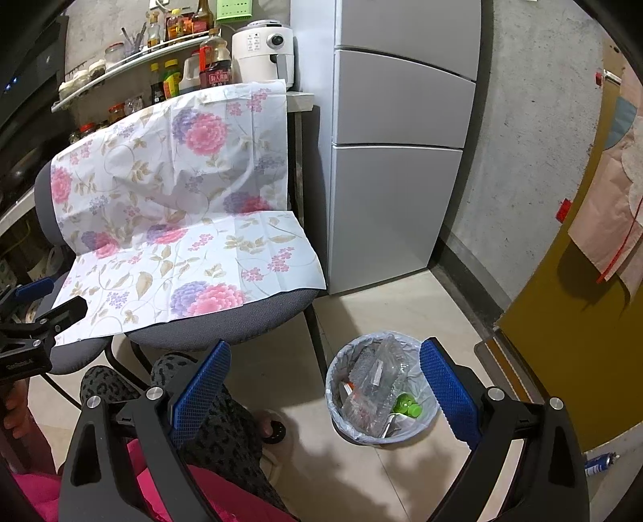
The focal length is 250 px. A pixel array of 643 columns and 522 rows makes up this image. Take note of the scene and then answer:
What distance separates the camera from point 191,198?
0.575 meters

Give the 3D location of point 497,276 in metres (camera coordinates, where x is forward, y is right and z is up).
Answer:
(0.807, 0.686, -0.009)

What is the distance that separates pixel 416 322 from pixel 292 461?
0.683 metres

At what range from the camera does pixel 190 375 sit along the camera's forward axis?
0.077m

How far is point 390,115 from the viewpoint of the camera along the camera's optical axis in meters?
0.549

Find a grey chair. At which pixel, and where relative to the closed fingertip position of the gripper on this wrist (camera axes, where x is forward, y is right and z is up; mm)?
(241,317), offset (256, -135, -36)

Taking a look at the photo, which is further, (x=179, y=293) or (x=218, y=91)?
(x=218, y=91)

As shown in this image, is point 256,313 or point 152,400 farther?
point 256,313

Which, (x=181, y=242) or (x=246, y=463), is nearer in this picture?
(x=246, y=463)

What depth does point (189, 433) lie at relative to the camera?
0.060 metres

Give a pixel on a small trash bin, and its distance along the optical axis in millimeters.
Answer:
(342,418), 433 millimeters

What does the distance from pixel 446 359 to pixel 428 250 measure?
40.79 inches

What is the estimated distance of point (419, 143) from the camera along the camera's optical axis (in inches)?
25.16

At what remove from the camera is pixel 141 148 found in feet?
1.432

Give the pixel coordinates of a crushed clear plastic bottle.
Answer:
[380,382]

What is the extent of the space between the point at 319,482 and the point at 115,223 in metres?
0.935

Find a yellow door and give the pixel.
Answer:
[571, 321]

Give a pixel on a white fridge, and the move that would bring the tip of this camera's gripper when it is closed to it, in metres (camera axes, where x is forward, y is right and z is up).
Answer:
[398, 161], offset (0.529, 0.220, 0.370)

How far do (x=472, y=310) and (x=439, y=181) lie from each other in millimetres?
584

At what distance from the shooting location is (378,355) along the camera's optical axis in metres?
0.566

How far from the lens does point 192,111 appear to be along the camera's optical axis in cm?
45.3

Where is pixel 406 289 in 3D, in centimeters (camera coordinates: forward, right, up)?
(104.9, 36.2, -7.1)
